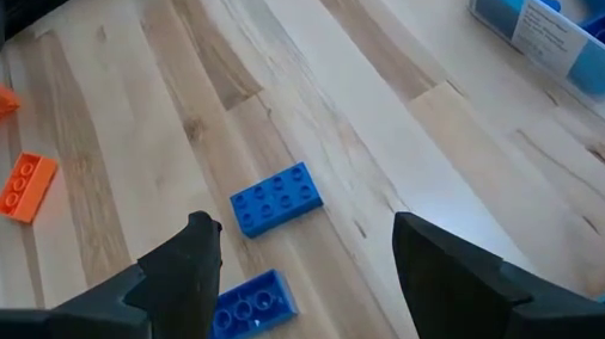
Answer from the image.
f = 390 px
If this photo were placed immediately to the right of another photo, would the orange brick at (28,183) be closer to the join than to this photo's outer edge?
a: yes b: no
a: yes
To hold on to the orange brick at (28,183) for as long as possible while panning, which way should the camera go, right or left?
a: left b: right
a: left
